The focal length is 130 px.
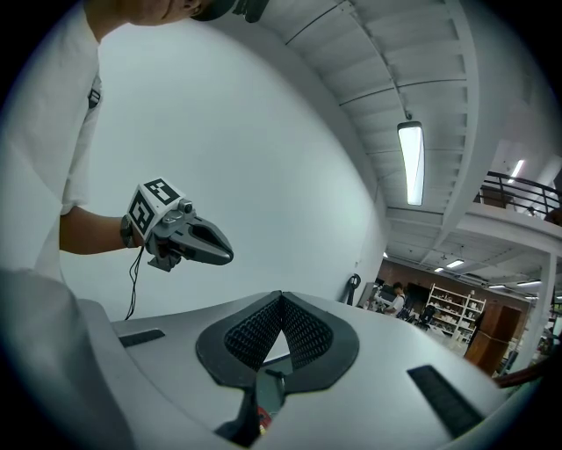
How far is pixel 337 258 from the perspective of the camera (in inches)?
48.95

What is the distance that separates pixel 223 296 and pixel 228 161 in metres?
0.665

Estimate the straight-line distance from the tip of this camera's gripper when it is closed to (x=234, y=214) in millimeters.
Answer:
539

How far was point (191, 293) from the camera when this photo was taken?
0.510m

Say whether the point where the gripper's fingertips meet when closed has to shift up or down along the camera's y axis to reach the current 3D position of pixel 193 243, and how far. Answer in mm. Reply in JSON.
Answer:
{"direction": "up", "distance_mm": 27}

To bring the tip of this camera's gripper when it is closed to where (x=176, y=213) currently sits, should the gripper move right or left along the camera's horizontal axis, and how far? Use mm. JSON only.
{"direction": "left", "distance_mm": 160}

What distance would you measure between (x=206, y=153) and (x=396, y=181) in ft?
7.278

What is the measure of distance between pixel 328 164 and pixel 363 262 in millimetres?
1585

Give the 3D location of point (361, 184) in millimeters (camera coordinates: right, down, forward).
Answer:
(861, -456, 1319)

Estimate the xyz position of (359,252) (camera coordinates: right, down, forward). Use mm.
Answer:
(1010, 366, 1612)

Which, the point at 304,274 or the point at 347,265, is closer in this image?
the point at 304,274

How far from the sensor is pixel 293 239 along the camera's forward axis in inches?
32.91

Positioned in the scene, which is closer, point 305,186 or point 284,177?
point 284,177

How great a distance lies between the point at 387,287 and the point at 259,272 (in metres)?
5.250

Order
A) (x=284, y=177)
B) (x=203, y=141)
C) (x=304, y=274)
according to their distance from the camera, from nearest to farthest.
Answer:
(x=203, y=141)
(x=284, y=177)
(x=304, y=274)

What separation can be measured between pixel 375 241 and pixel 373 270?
32.16 inches

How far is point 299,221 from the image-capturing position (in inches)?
33.07

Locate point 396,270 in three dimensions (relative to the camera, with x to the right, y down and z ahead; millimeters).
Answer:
(5195, 2079, 4864)

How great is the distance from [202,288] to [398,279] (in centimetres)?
732.4

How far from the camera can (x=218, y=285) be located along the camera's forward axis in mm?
588

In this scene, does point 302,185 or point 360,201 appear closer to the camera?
point 302,185

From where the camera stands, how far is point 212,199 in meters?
0.520

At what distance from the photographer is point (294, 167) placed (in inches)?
29.27

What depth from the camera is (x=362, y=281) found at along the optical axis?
201.2 centimetres

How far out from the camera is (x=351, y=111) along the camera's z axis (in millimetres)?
948

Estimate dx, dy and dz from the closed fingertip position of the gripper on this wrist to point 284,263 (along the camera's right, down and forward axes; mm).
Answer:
(15, 190, 722)

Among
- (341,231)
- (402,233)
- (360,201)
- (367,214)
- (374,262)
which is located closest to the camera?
(341,231)
